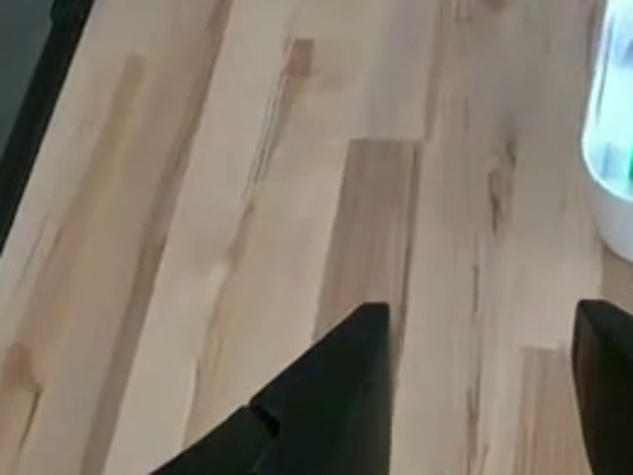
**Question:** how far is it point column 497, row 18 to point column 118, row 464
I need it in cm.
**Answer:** About 29.3 cm

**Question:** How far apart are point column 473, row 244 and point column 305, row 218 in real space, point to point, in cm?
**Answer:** About 8.7 cm

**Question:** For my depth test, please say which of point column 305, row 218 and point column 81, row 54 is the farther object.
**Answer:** Point column 81, row 54

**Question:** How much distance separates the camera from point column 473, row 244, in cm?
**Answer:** About 37.2 cm

